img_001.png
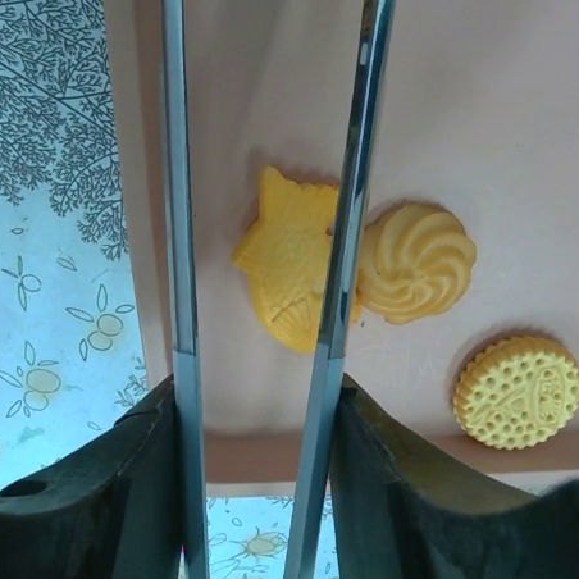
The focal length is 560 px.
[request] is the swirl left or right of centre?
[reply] Right.
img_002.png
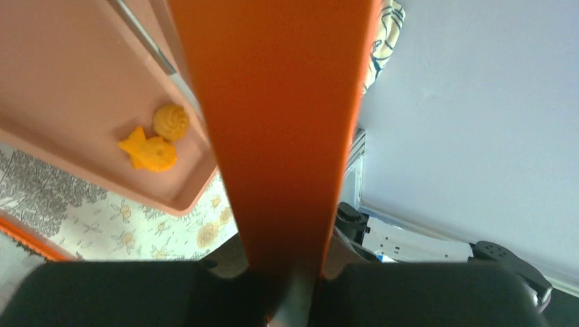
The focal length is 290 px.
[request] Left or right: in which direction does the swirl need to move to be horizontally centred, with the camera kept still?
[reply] Right.
